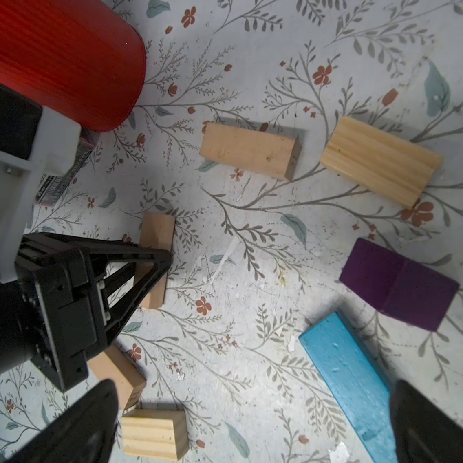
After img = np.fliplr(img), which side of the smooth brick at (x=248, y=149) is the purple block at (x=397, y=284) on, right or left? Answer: left
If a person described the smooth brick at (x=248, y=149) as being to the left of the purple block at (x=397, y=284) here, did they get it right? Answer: yes
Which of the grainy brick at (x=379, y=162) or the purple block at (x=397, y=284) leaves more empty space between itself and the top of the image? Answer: the purple block
